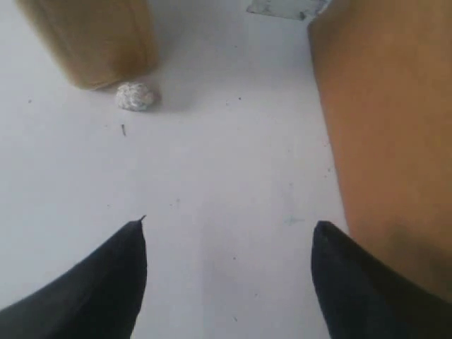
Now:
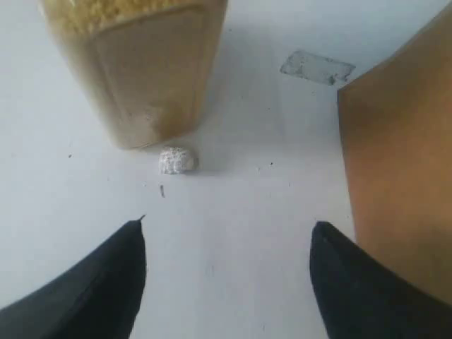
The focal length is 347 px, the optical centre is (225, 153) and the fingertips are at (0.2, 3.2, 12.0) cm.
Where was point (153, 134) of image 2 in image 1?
[111, 72]
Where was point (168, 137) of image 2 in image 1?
[126, 73]
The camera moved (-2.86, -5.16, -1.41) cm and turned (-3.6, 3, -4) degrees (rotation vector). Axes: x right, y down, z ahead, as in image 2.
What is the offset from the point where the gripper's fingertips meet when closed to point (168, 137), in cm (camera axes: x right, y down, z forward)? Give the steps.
Same point in image 1: (126, 73)
Lens distortion: small
With the camera's turn undone = (126, 73) rotated by (3.6, -3, 4) degrees = (111, 41)
Shift in y = 41 − 137 = -96 px
Pixels from centre = 41 − 153 = -112 px
Depth = (focal length × move down − pixels from centre × move ahead) / shift = (347 × (-5.16) − (-112) × (-1.41)) / (-96) = (-1790.52 − 157.92) / (-96) = -1948.44 / (-96) = 20.3 cm
Right of the camera = (x − centre x) × depth / focal length = (168 − 225) × 20.3 / 347 = -3.3 cm
Down from the camera = (y − centre y) × depth / focal length = (137 − 153) × 20.3 / 347 = -0.9 cm
Offset = (right, down, depth) − fingertips = (-3.3, -0.9, 20.3) − (0.2, 3.2, 12.0) = (-3.5, -4.1, 8.3) cm
Between the fingers? no
